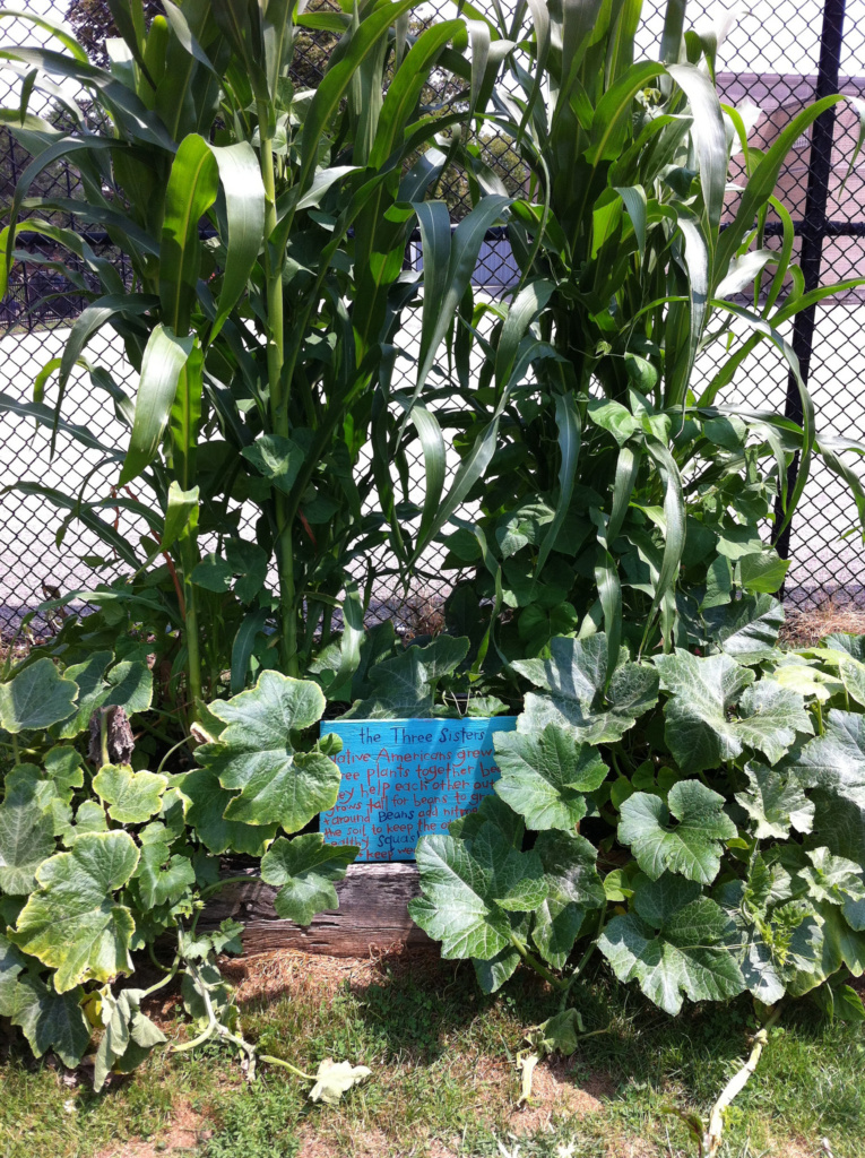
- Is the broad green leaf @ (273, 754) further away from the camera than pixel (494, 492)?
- No.
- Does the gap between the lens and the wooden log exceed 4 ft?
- Yes.
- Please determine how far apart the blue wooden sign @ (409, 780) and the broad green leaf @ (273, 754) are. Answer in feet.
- Around 1.2 ft.
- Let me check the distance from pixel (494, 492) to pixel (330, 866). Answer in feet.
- Around 3.0 ft.
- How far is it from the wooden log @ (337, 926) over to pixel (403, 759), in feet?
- Around 1.2 ft.
